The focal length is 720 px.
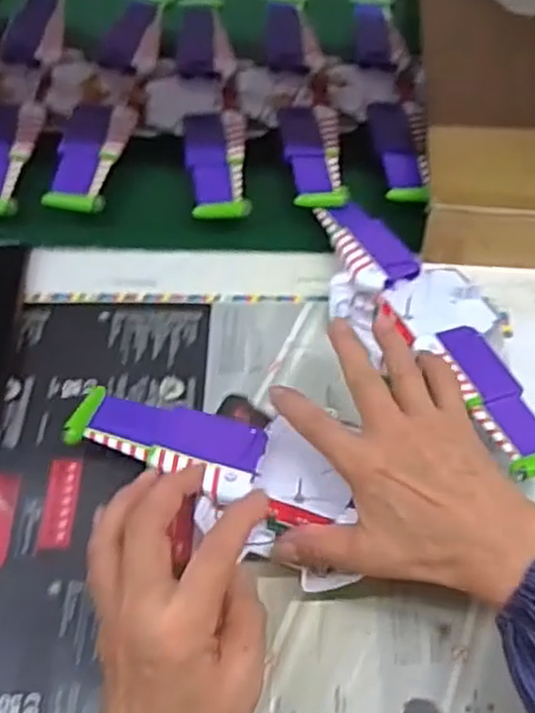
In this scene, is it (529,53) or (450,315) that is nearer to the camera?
(450,315)

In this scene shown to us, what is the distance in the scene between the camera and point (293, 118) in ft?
2.036

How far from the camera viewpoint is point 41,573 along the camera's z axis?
43.8cm

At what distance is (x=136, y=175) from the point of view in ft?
2.025

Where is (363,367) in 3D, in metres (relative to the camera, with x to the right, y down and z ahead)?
(0.058, 0.007, 0.427)

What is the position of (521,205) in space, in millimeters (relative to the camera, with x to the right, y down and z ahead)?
(193, -115, 527)

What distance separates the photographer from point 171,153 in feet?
2.063

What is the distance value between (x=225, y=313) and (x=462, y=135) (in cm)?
23.3

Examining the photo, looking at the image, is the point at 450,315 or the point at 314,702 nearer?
the point at 314,702

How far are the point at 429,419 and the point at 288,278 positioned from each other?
0.623 ft

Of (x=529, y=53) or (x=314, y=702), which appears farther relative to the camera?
(x=529, y=53)

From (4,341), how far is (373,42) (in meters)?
0.433

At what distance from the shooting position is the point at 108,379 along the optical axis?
1.666 ft

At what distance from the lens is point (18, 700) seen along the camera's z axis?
1.316ft

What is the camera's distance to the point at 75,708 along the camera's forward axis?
0.399 metres

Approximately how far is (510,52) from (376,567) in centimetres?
45.9

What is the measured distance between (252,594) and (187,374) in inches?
6.85

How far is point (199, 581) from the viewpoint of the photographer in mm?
349

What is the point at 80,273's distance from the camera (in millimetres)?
557

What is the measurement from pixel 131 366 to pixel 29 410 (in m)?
0.069

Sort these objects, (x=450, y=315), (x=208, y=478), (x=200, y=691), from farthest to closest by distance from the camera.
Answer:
(x=450, y=315), (x=208, y=478), (x=200, y=691)

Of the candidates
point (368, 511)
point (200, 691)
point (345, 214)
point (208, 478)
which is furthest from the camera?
point (345, 214)

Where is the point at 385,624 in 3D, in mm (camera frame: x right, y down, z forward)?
(69, 154, 413)
